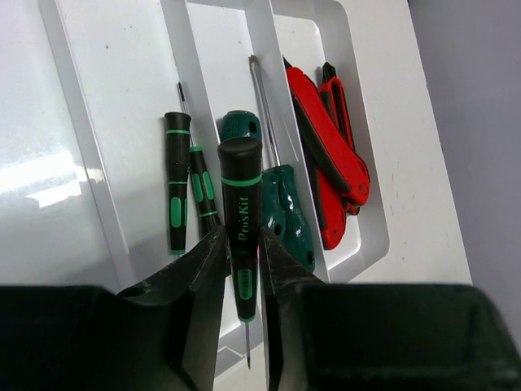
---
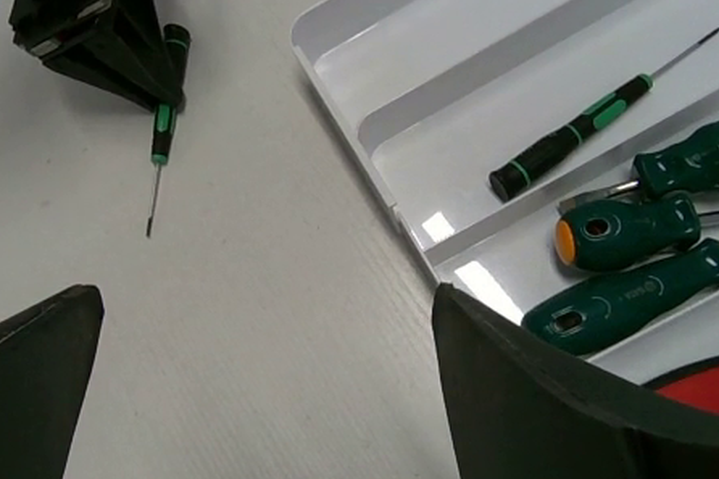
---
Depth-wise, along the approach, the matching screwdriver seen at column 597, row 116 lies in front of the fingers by 17cm.
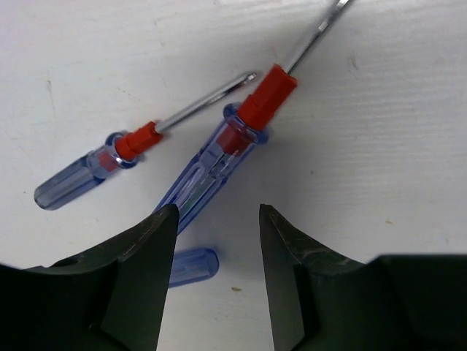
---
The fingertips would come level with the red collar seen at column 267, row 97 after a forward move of 2cm.
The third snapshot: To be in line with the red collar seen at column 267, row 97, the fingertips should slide 2cm to the right.
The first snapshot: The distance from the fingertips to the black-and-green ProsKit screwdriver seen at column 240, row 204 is 3cm.
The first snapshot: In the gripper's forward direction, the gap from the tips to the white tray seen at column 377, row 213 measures 12cm.
